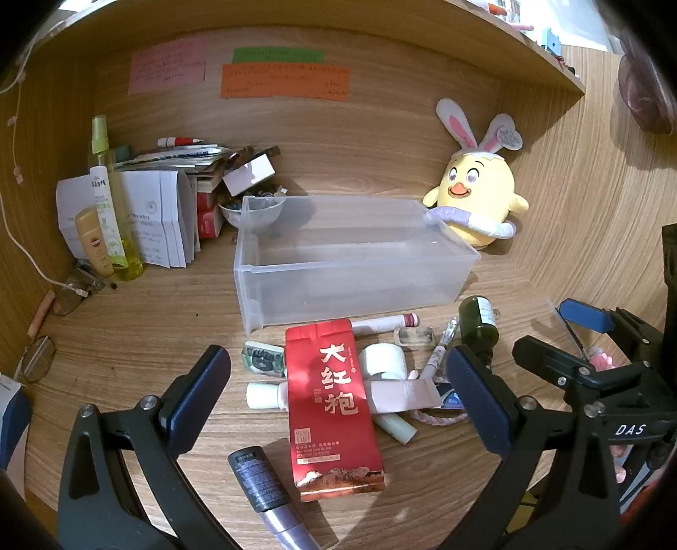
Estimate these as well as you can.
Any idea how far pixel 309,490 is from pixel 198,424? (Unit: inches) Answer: 3.7 in.
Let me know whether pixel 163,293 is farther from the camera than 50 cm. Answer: No.
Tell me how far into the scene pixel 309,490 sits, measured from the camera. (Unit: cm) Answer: 11.4 cm.
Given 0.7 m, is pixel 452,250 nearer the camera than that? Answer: Yes.
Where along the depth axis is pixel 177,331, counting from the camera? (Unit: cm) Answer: 22.6 cm.
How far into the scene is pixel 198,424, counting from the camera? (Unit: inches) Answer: 2.7 in.
